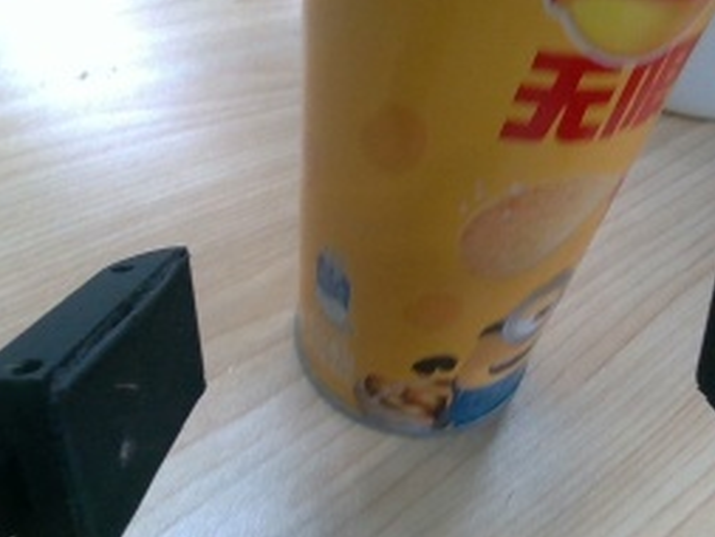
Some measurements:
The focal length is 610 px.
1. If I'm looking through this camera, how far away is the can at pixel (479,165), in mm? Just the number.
93
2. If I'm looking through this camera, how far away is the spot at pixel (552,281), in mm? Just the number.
119
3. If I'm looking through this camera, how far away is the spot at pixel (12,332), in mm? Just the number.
169
